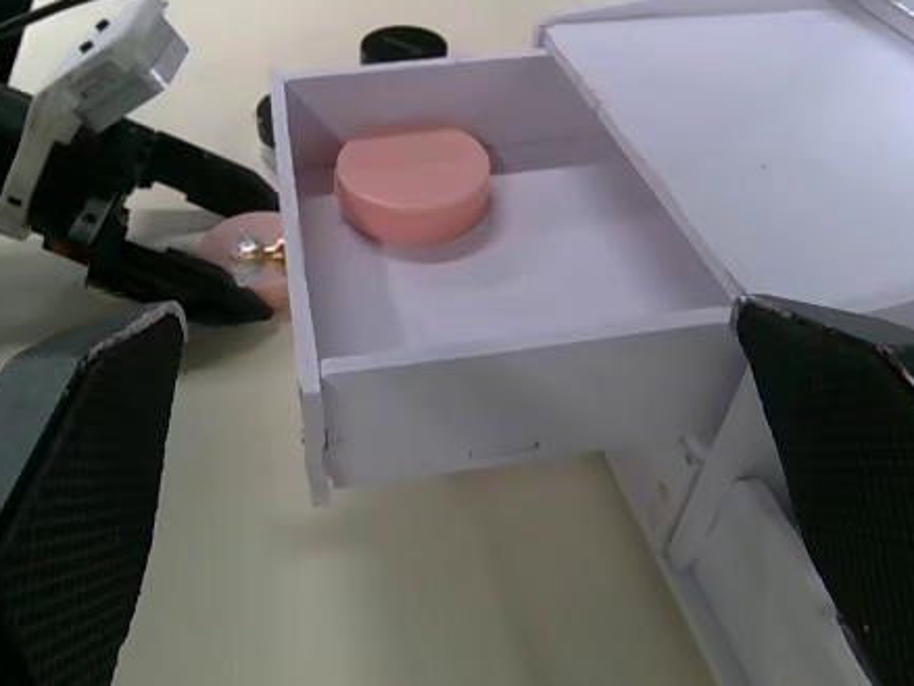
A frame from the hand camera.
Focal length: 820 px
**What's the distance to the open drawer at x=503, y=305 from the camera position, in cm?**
24.8 cm

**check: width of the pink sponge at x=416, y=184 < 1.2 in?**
No

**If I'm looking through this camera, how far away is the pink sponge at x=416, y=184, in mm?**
271 mm

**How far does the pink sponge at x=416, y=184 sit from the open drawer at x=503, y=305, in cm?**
5.2 cm

